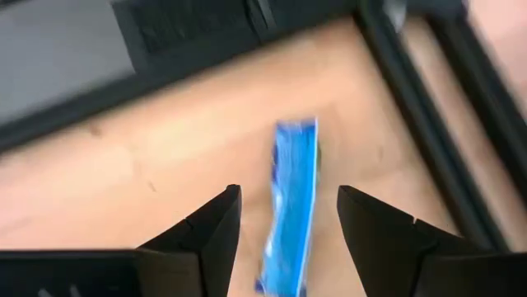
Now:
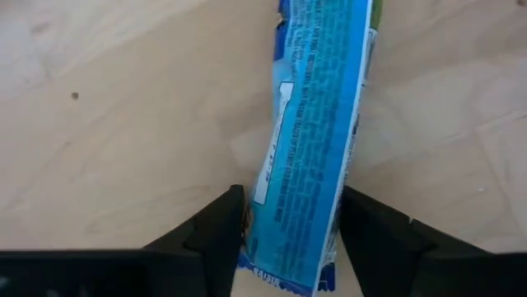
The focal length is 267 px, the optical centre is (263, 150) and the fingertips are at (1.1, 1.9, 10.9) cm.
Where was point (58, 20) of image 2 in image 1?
[144, 145]
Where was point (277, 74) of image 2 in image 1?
[274, 190]
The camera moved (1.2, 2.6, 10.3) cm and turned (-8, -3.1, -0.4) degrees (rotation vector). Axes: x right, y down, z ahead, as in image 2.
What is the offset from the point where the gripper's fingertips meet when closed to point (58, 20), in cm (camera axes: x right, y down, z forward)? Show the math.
Same point in image 1: (144, 145)
Lens distortion: small
With the camera's turn undone = (144, 145) rotated by (8, 3.1, 0.4) degrees = (160, 107)
Shift in x = 160 - 58 = 102 px
Pixels from centre = 160 - 263 = -103 px
Depth = (focal length × move right - pixels from centre × move ahead) / shift = (267 × 1.2 - (-103) × 10.3) / 102 = (320.4 - (-1060.9)) / 102 = 1381.3 / 102 = 13.5 cm
Right of the camera ≈ -10.5 cm
Down from the camera ≈ -6.7 cm
From the fingertips = (right, down, depth) - fingertips = (-10.5, -6.7, 13.5) - (1.1, 1.9, 10.9) = (-11.6, -8.6, 2.6) cm
Would the fingertips close on that exact spot? no
